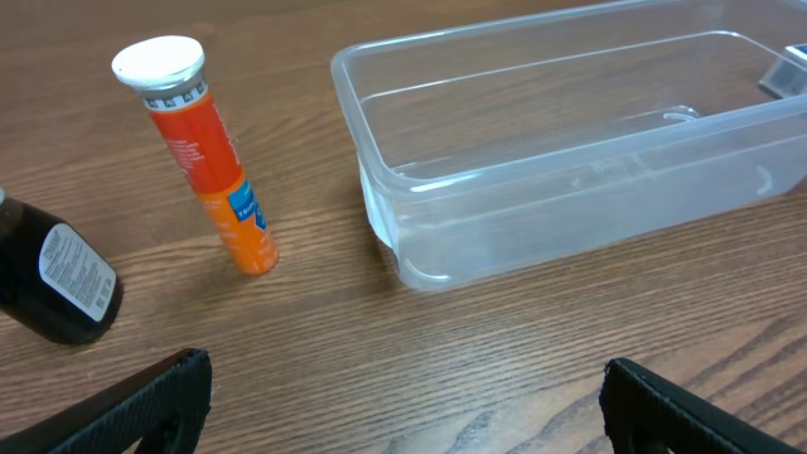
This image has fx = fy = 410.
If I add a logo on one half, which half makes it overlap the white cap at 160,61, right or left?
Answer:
left
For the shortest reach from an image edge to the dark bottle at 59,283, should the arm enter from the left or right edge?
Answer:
left
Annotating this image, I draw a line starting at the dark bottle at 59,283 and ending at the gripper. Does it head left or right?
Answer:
right
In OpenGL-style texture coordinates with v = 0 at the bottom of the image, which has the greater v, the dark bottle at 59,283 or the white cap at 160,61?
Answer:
the white cap
